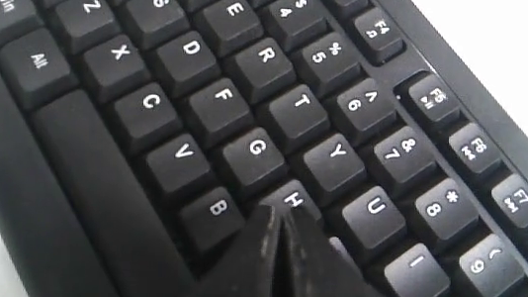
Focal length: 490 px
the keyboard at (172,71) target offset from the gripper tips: Left 3 cm; up 4 cm; forward 4 cm.
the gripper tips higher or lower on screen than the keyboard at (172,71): Lower.
